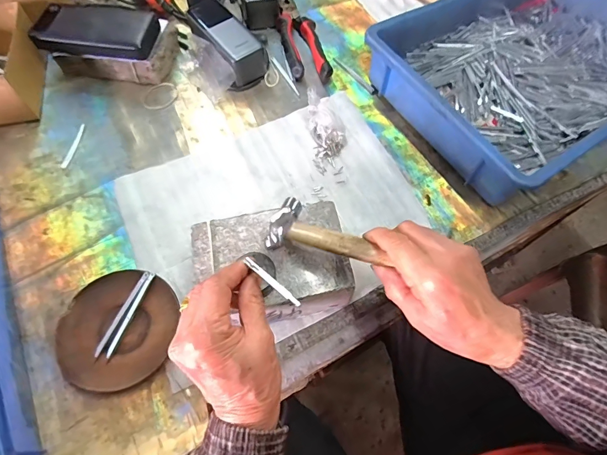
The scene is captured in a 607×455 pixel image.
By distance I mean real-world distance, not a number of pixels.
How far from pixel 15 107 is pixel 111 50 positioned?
141 mm

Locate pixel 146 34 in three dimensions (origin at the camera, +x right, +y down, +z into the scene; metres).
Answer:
(-0.213, -0.261, 0.504)

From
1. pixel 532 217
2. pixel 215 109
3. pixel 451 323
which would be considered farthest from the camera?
pixel 215 109

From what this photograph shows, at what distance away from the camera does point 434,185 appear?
1.565 feet

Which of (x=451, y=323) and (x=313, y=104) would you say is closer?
(x=451, y=323)

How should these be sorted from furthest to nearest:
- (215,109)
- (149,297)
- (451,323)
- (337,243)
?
1. (215,109)
2. (149,297)
3. (337,243)
4. (451,323)

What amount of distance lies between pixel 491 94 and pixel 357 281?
14.01 inches

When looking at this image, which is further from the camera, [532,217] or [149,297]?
[532,217]

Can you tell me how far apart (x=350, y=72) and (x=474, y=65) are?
0.609 feet

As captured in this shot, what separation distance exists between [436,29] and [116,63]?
47.3cm

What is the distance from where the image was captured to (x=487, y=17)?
0.601 meters

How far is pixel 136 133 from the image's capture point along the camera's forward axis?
1.651 feet

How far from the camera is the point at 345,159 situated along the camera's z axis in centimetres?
49.0

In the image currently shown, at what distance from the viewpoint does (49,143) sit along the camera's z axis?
48.8cm

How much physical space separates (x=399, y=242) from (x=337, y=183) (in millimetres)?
192

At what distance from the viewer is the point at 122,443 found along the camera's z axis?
0.335 meters

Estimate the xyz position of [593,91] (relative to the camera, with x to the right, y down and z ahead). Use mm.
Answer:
(421, -198, 540)

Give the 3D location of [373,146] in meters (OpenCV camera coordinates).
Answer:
(0.095, -0.109, 0.500)

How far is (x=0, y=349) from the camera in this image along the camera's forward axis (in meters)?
0.326

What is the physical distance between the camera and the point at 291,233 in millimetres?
332

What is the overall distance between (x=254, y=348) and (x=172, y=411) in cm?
15.4

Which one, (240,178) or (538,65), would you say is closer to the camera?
(240,178)

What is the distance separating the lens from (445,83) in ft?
1.819
